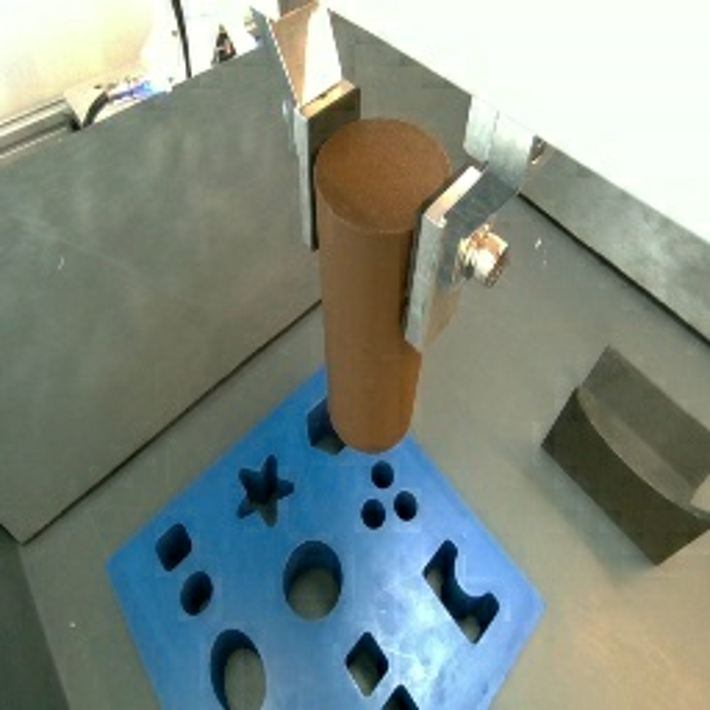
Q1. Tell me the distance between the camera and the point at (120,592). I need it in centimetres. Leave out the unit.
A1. 30.9

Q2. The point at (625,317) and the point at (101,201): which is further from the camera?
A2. point at (625,317)

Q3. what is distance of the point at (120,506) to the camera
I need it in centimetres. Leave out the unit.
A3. 39.1

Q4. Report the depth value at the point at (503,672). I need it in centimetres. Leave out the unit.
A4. 29.3

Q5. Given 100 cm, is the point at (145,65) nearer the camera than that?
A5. Yes.

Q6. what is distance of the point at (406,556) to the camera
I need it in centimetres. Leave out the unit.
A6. 32.8

